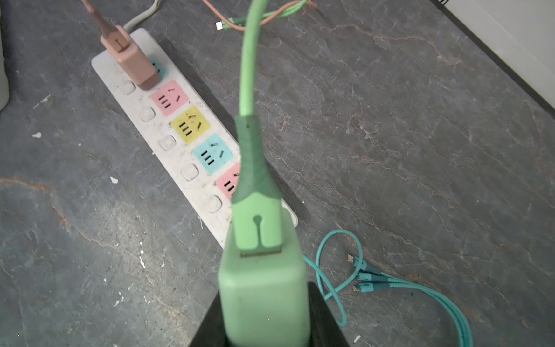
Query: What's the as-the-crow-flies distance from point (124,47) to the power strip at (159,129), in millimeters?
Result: 78 millimeters
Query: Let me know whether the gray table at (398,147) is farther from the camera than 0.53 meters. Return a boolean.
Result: false
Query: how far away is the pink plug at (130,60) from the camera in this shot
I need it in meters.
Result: 0.206 meters
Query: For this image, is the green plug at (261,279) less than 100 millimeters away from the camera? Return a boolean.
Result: true
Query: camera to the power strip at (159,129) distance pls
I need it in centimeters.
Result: 23.5 centimeters
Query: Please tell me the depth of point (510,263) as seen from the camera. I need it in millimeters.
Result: 261 millimeters
